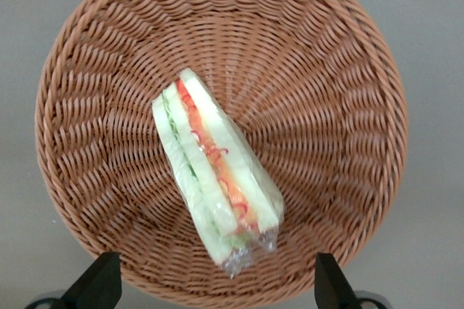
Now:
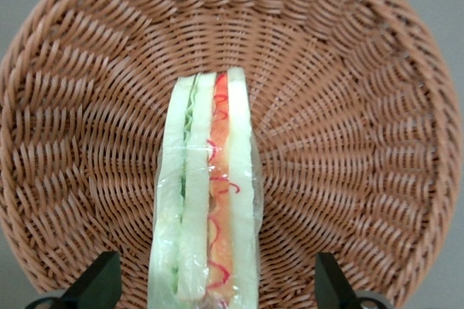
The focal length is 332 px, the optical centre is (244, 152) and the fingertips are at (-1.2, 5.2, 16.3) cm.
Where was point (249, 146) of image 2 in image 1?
[221, 117]
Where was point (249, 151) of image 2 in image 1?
[222, 121]
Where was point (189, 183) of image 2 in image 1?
[194, 165]
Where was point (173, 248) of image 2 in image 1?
[204, 210]
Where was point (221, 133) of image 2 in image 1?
[196, 121]
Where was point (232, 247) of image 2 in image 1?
[240, 188]
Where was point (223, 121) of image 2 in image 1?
[194, 112]
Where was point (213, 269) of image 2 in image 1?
[236, 209]
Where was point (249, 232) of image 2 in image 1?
[246, 172]
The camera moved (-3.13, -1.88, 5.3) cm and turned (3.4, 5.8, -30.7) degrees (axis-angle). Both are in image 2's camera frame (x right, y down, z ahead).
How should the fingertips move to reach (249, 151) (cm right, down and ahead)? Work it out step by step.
Match in image 1: (222, 121)
Lens distortion: small
With the camera's turn undone = (222, 121) rotated by (-3.4, -5.8, 30.7) degrees = (204, 124)
Shift in x = 204 - 249 = -45 px
Pixels from centre = 204 - 244 = -40 px
Depth = (focal length · move right - pixels from centre · move ahead) / shift = (332 · (-3.13) - (-40) · 5.3) / (-45) = (-1039.16 - (-212)) / (-45) = -827.16 / (-45) = 18.4 cm
Right of the camera = (x - centre x) · depth / focal length = (249 - 244) · 18.4 / 332 = 0.3 cm
Down from the camera = (y - centre y) · depth / focal length = (151 - 152) · 18.4 / 332 = -0.1 cm
Offset = (right, down, depth) - fingertips = (0.3, -0.1, 18.4) - (-1.2, 5.2, 16.3) = (1.5, -5.3, 2.1) cm
Would the fingertips close on that exact spot? no
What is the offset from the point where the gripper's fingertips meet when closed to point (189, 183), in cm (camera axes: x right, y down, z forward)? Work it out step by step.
Match in image 1: (194, 165)
Lens distortion: small
With the camera's turn undone = (194, 165) rotated by (-3.4, -5.8, 30.7) degrees = (156, 147)
Shift in y = 147 - 183 = -36 px
Pixels from centre = 147 - 152 = -5 px
Depth = (focal length · move down - pixels from centre · move ahead) / shift = (332 · (-1.88) - (-5) · 5.3) / (-36) = (-624.16 - (-26.5)) / (-36) = -597.66 / (-36) = 16.6 cm
Right of the camera = (x - centre x) · depth / focal length = (189 - 244) · 16.6 / 332 = -2.8 cm
Down from the camera = (y - centre y) · depth / focal length = (183 - 152) · 16.6 / 332 = 1.6 cm
Offset = (right, down, depth) - fingertips = (-2.8, 1.6, 16.6) - (-1.2, 5.2, 16.3) = (-1.6, -3.6, 0.3) cm
Would the fingertips close on that exact spot? no
